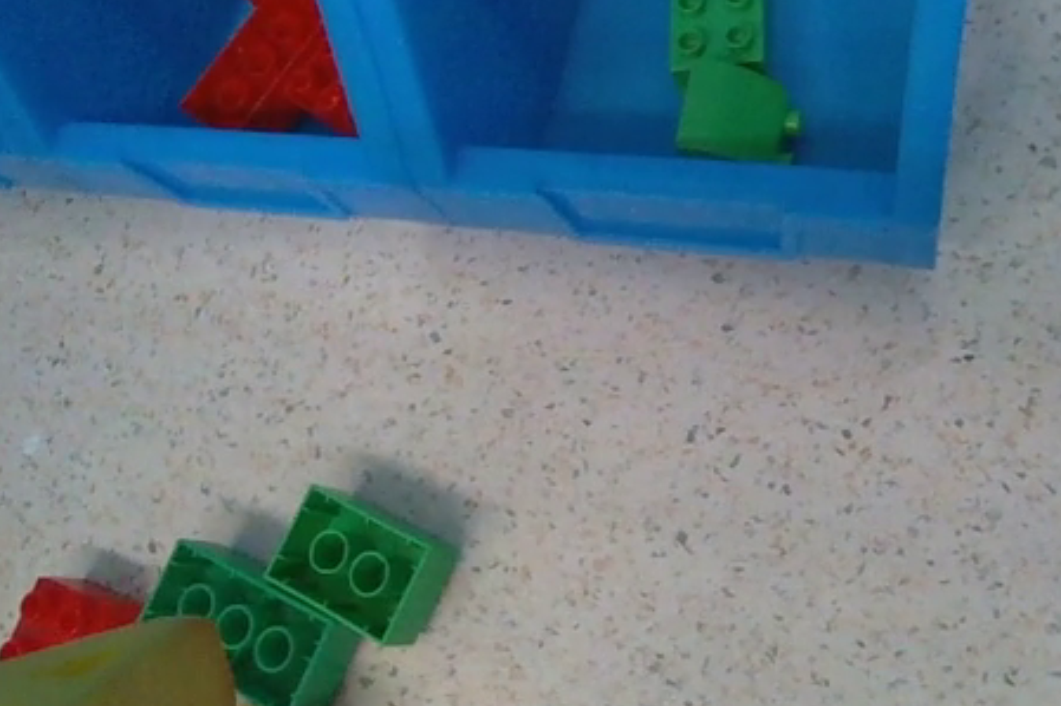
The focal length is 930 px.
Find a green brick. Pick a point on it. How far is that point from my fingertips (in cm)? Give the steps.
Where the fingertips would meet: at (686, 664), depth ≈ 9.3 cm
Green brick: at (367, 570), depth ≈ 28.2 cm
Forward = object depth - fingertip depth = 28.2 - 9.3 = 18.9 cm
Right of the fingertips ≈ -9.5 cm
Down from the fingertips ≈ 4.2 cm
Distance = sqrt(forward^2 + right^2 + down^2) = sqrt(18.9^2 + (-9.5)^2 + 4.2^2) = 21.6 cm
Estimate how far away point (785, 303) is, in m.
0.297
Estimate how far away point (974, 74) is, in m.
0.307
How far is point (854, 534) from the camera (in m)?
0.270
